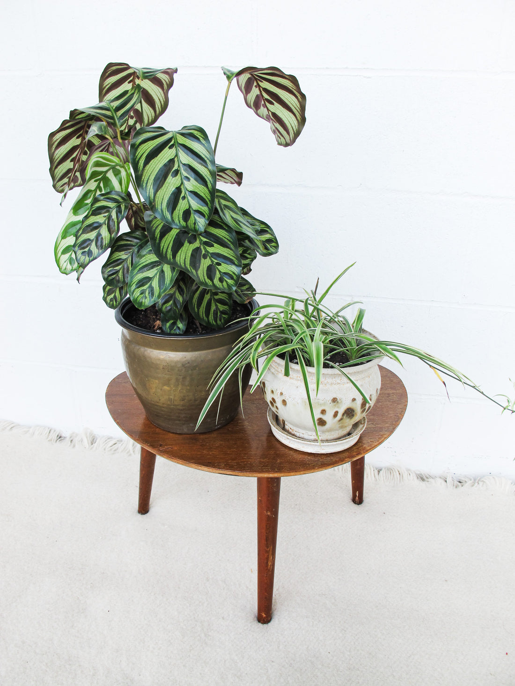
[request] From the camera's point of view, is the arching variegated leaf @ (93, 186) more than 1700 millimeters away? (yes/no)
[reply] No
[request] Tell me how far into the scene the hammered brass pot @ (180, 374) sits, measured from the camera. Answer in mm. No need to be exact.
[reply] 1099 millimeters
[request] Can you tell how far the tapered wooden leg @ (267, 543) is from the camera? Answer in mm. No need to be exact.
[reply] 1161 millimeters
